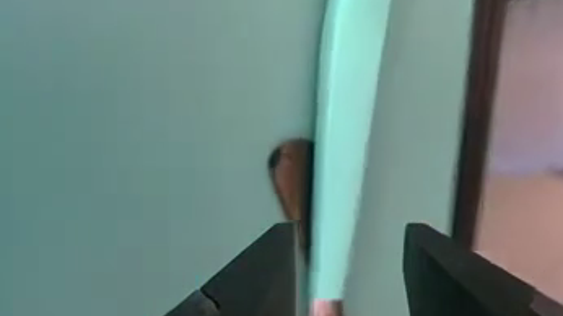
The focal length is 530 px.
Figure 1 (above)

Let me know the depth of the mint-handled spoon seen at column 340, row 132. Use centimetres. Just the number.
16.7

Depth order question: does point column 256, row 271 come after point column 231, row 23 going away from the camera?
Nope.

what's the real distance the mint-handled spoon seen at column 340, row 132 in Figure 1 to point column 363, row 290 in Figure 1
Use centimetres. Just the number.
6.1

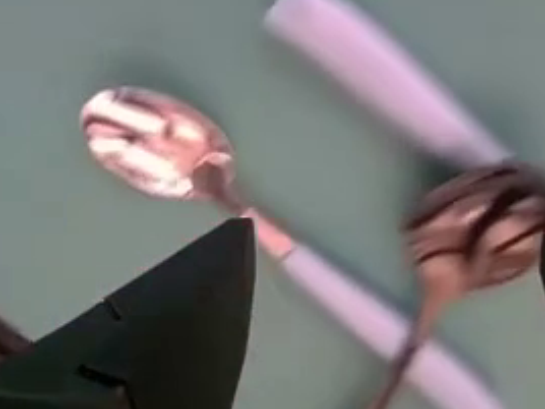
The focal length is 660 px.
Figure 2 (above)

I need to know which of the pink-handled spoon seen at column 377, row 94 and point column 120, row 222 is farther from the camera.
point column 120, row 222

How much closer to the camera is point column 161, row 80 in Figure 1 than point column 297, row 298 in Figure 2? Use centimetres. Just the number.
6.1

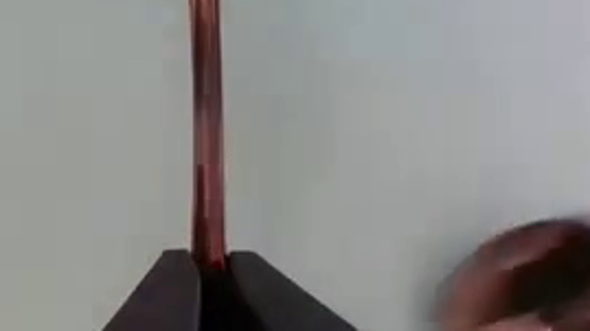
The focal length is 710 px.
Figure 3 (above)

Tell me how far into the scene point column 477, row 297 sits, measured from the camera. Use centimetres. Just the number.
18.8

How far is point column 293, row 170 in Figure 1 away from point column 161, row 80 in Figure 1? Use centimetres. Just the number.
5.0

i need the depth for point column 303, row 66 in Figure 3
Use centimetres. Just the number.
22.1

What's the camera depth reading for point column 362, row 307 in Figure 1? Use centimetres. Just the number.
19.0

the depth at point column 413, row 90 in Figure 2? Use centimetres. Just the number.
16.6

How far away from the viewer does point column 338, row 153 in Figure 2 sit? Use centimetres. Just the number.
18.1

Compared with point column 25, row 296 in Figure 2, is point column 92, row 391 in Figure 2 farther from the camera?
Nope.

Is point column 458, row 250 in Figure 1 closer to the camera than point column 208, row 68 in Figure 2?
Yep.

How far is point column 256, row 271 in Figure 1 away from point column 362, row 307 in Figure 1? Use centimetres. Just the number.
11.9

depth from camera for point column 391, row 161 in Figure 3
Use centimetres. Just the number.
21.3

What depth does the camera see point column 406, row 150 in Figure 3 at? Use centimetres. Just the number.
21.5

